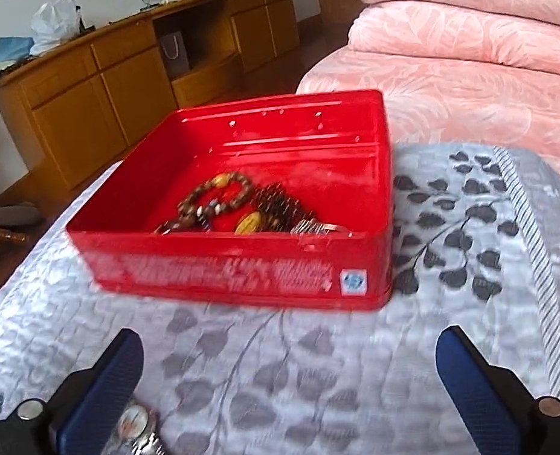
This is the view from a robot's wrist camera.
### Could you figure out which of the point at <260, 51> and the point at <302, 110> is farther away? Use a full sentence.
Comparing how far the point at <260, 51> and the point at <302, 110> are from the camera, the farther is the point at <260, 51>.

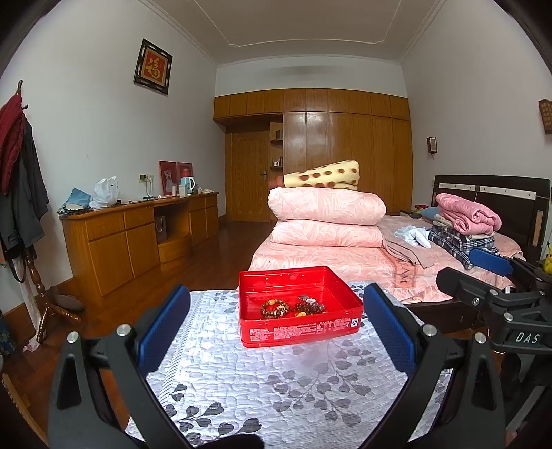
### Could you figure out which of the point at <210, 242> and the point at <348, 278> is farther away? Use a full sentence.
Comparing how far the point at <210, 242> and the point at <348, 278> are from the camera, the farther is the point at <210, 242>.

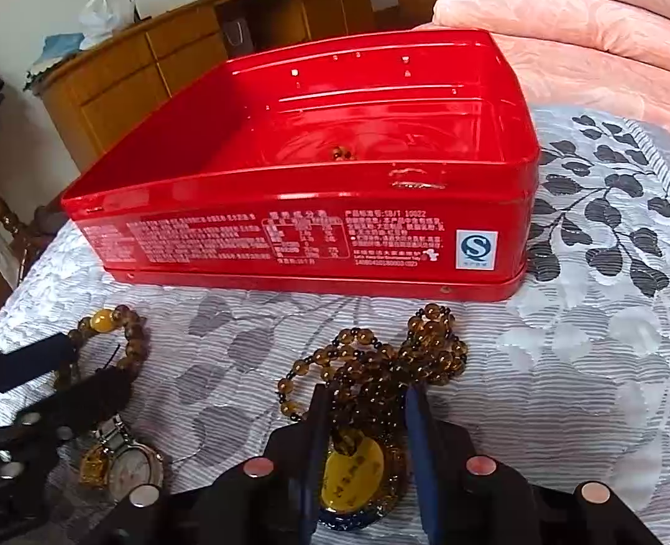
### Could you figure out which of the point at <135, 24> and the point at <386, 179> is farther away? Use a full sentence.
Comparing how far the point at <135, 24> and the point at <386, 179> are from the camera, the farther is the point at <135, 24>.

